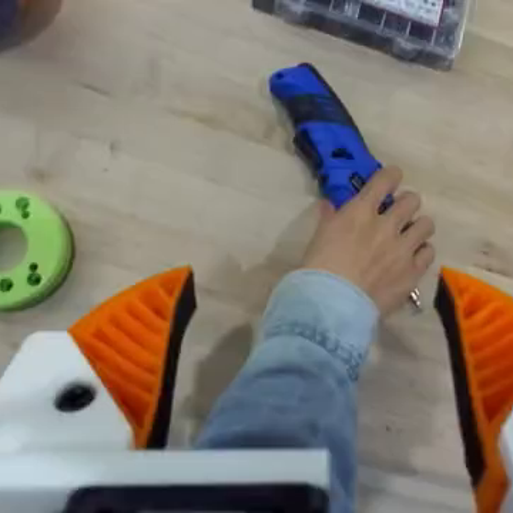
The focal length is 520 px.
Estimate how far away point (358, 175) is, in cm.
41.2
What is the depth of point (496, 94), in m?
0.493
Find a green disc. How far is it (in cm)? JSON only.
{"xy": [12, 289], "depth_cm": 38.4}
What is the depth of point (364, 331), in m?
0.338
